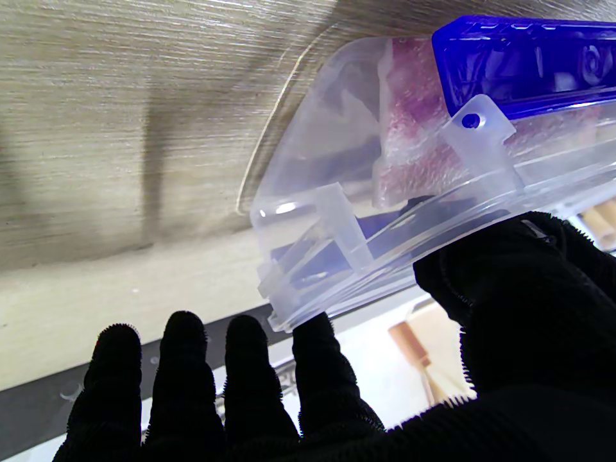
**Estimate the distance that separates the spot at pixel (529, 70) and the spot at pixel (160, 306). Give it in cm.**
Just about 29.7 centimetres.

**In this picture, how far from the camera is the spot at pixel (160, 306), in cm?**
I'd say 30.1 centimetres.

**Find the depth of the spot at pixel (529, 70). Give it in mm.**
About 116 millimetres.

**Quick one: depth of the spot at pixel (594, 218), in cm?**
Roughly 136.2 centimetres from the viewpoint.

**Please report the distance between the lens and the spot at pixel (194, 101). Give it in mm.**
Close to 105 millimetres.

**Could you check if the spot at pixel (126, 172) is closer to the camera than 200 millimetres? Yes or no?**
Yes

